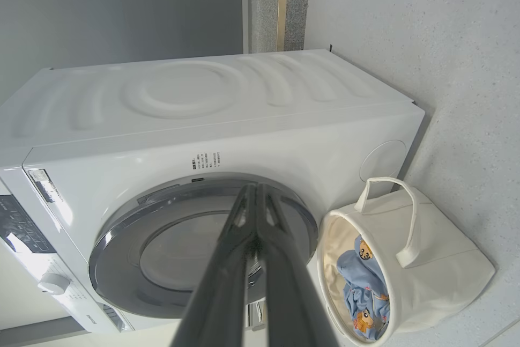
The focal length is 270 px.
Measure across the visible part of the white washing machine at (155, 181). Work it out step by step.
Physical size ~ 89.2 cm
Endpoints: (39, 286), (301, 51)
Size in the image = sqrt((301 - 39)**2 + (286 - 51)**2) = 352 px
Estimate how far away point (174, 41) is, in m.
1.121
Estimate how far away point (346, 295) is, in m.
0.573
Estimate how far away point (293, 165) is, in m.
0.521
